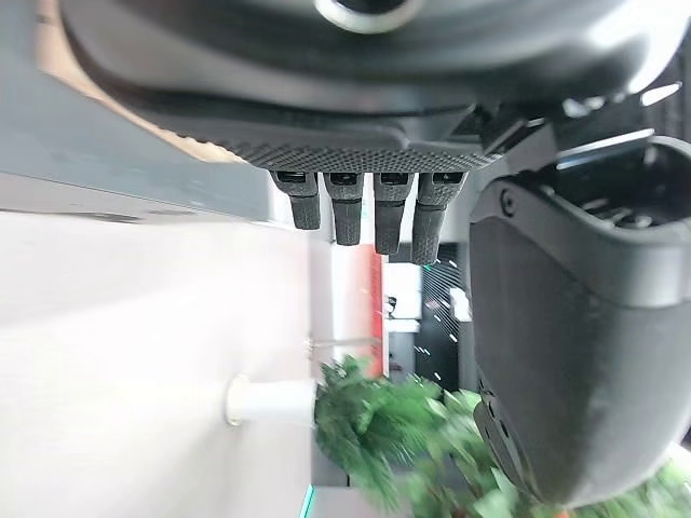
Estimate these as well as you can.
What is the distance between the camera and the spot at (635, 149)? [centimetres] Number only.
5.4
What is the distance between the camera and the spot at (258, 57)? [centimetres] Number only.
4.8
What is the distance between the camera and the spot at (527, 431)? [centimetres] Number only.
7.7
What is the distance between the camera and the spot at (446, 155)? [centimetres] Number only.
6.7
